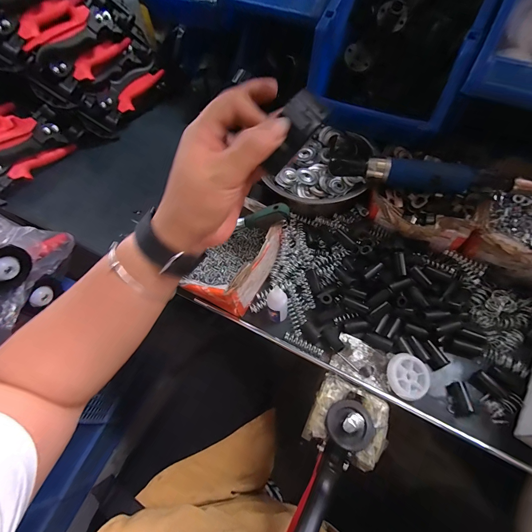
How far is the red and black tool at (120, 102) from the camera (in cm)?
61.6
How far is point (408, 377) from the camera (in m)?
0.326
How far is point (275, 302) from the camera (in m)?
0.353
